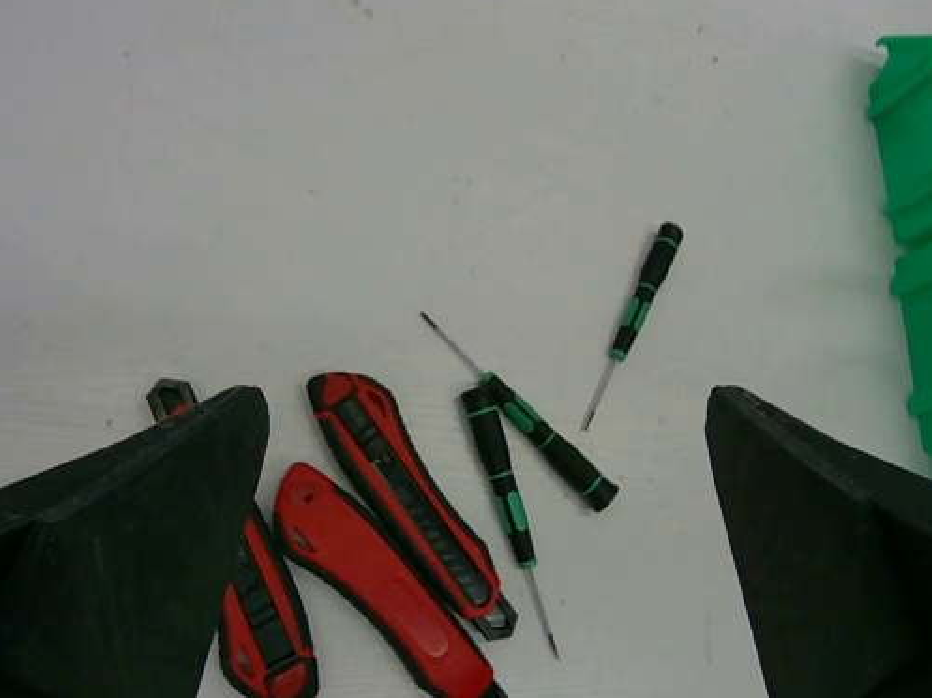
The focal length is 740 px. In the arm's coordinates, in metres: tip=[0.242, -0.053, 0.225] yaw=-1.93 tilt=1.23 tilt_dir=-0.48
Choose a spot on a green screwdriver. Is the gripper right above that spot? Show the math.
Green screwdriver: at (481, 408)
Spot straight below the gripper: (353, 493)
Gap right in the picture: about 0.065 m
Gap up in the picture: about 0.047 m
Picture right, in the arm's axes = (cos(yaw), sin(yaw)) = (cos(-1.93), sin(-1.93)) = (-0.352, -0.936)
Picture up, in the arm's axes = (-sin(yaw), cos(yaw)) = (0.936, -0.352)
Move = gap right * picture right + gap up * picture up = 0.065 * (-0.352, -0.936) + 0.047 * (0.936, -0.352) = (0.021, -0.077) m
Target = tip + move = (0.242, -0.053) + (0.021, -0.077) = (0.263, -0.130) m
Length of the move = sqrt(0.021^2 + (-0.077)^2) = 0.080 m
Lined up (within 0.02 m)? 0.080 >= 0.02, so no
